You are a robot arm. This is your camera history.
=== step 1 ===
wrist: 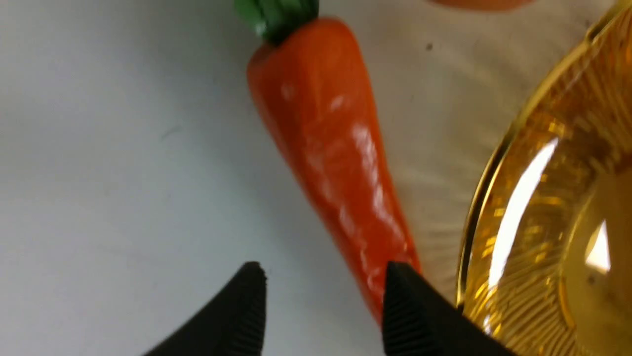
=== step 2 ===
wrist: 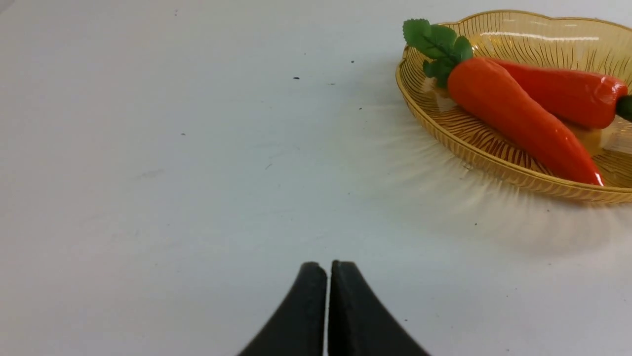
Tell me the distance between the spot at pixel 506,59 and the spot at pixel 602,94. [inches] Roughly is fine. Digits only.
4

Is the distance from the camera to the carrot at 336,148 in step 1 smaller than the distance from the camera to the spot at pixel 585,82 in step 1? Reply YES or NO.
YES

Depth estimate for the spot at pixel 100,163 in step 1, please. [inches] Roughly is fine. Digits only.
6

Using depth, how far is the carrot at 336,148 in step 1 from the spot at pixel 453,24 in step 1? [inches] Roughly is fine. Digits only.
3

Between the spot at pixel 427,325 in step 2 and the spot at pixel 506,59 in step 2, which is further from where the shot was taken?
spot at pixel 506,59 in step 2

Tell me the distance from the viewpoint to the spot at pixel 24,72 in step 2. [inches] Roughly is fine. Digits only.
16

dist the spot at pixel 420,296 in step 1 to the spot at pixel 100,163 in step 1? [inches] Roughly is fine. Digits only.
5

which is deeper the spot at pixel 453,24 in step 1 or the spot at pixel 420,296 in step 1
spot at pixel 453,24 in step 1

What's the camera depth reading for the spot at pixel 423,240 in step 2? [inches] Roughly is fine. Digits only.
11

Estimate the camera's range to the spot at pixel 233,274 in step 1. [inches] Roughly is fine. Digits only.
7

